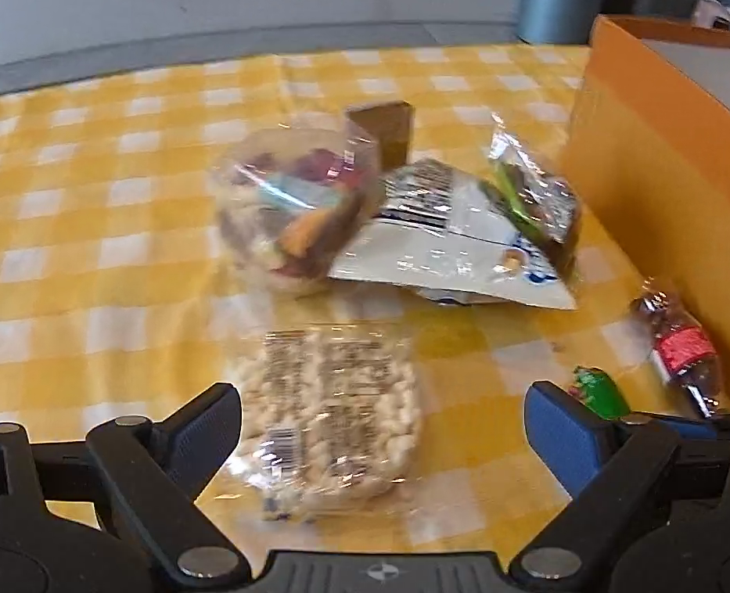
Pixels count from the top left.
what is distance of the spot at pixel (466, 104) to the camera
Round it.
Answer:
About 17 inches.
10 inches: is the spot at pixel (111, 168) farther than that from the camera? Answer yes or no.
Answer:
Yes.
Let me know the depth of the spot at pixel (444, 71). Round it.
Answer:
About 18 inches.
The spot at pixel (139, 98) is how far from the camera? Round it.
Answer:
About 16 inches.
